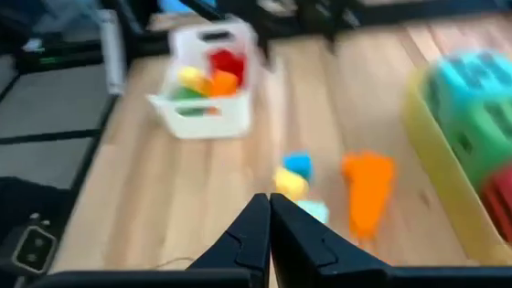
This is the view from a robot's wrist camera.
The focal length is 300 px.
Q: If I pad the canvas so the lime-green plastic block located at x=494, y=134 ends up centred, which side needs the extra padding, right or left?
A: Right
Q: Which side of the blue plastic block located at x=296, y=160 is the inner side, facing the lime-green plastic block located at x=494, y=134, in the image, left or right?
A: Right
